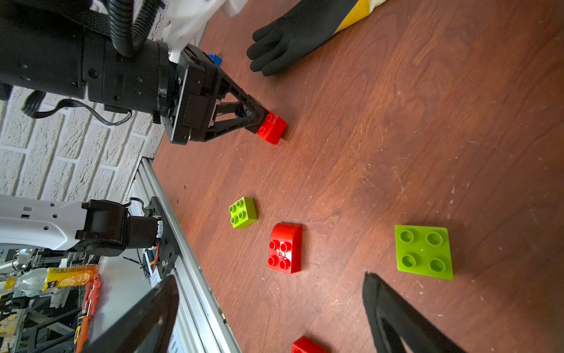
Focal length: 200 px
I'd like to know the distance between the surface at <167, 103> and the surface at <123, 202>. Answer in centimetres. Answer: 64.6 cm or so.
I'd like to know the distance between the surface at <400, 286> and the surface at <503, 95>. Answer in centimetres. Answer: 15.3 cm or so.
I'd like to know the distance between the surface at <427, 98> and the surface at <476, 19>. Answer in centimetres. Answer: 6.4 cm or so.
distance from camera to the surface at <400, 286>, in centimetres? Answer: Estimated at 15.9 cm.
What's the z-distance of the surface at <476, 19> from the camera, in centimetres? Answer: Depth: 16.1 cm.
